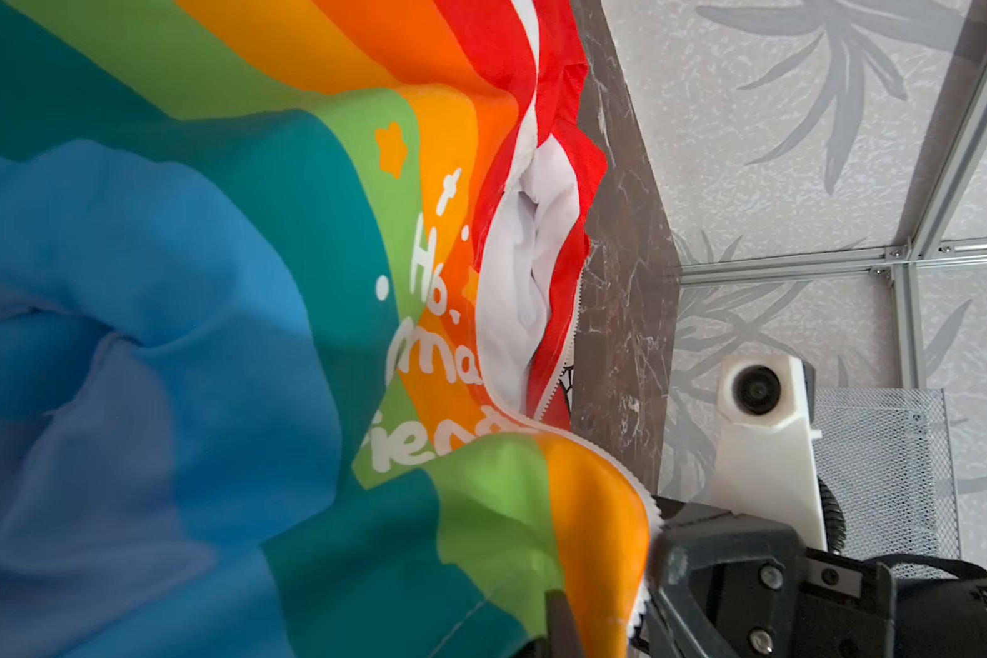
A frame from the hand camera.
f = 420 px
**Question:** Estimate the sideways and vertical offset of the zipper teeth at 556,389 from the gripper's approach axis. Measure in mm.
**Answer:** The gripper should go 14 millimetres right and 75 millimetres down.

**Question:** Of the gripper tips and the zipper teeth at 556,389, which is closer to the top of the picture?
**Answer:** The zipper teeth at 556,389 is nearer the top of the picture than the gripper tips.

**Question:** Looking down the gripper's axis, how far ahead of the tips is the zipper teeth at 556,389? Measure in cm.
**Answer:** About 23.7 centimetres, forward only.

